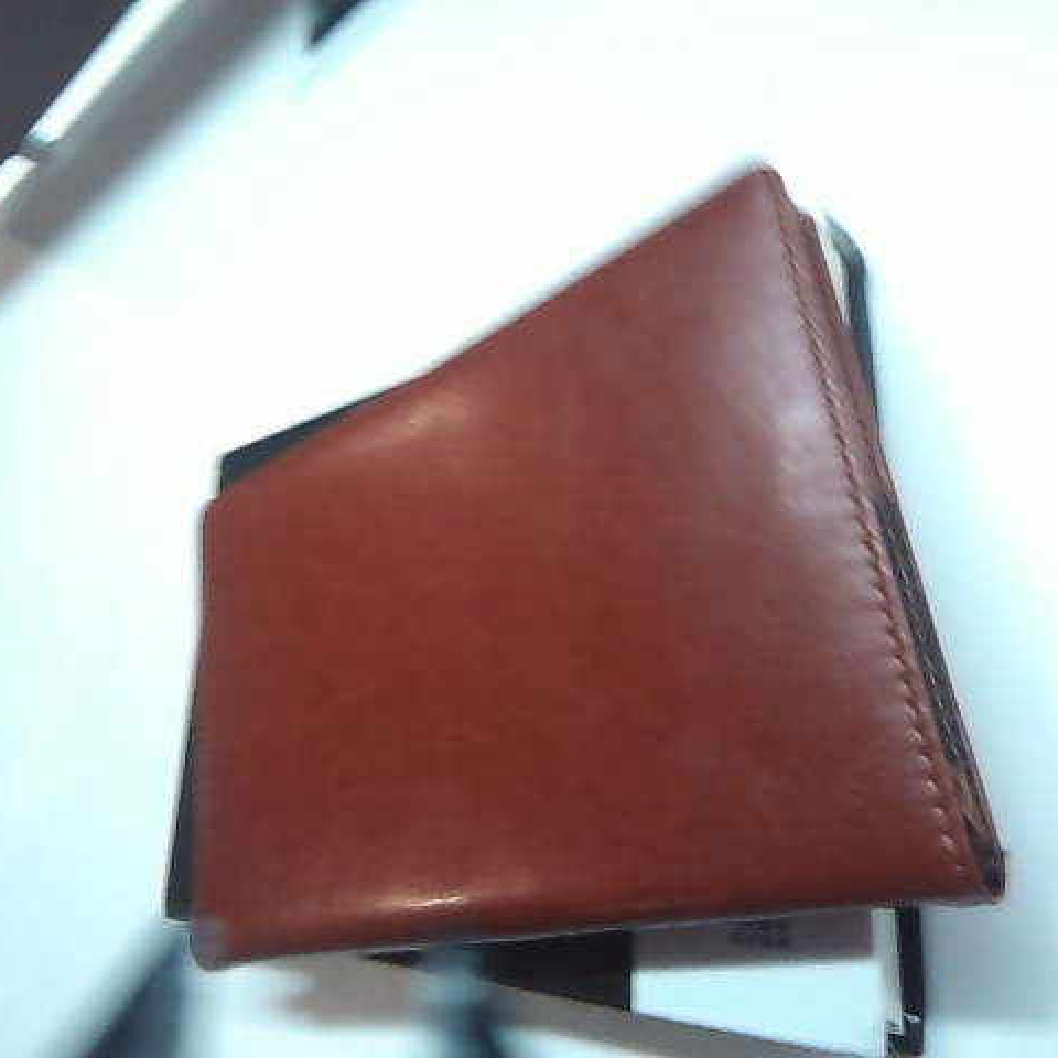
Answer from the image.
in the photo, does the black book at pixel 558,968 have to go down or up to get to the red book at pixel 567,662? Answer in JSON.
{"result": "up"}
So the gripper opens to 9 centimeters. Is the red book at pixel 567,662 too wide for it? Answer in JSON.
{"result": true}
